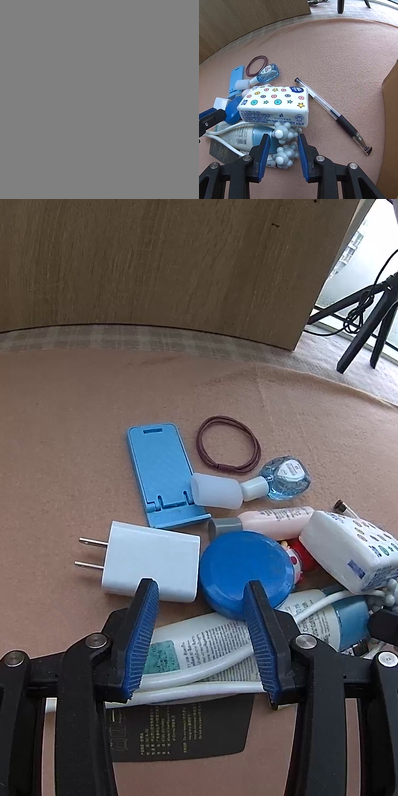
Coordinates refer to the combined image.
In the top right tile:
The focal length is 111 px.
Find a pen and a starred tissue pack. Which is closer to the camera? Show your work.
Pen: at (329, 111), depth ≈ 13.4 cm
Starred tissue pack: at (275, 106), depth ≈ 11.0 cm
Depths: 11.0 < 13.4
Closer: starred tissue pack
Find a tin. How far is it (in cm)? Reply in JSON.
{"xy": [232, 112], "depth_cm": 16.0}
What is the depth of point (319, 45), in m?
0.17
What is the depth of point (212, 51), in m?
0.35
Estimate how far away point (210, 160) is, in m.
0.20
